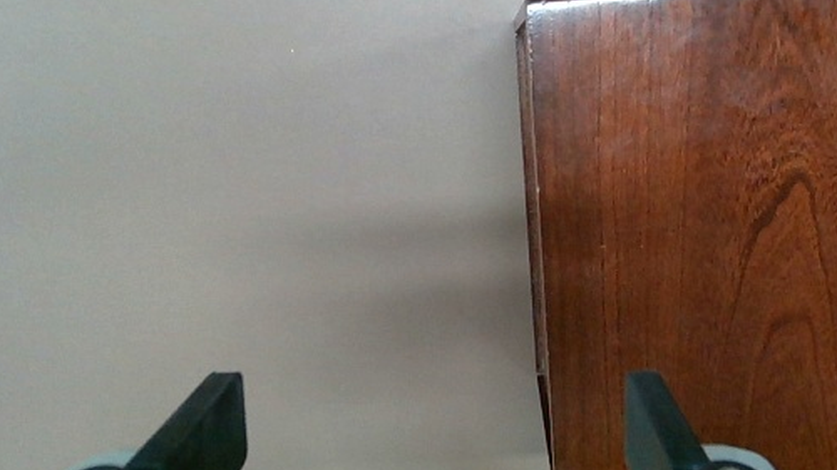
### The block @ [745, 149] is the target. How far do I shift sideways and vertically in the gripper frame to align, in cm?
Right 17.0 centimeters, then up 4.4 centimeters.

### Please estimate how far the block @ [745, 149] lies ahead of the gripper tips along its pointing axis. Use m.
0.226 meters.

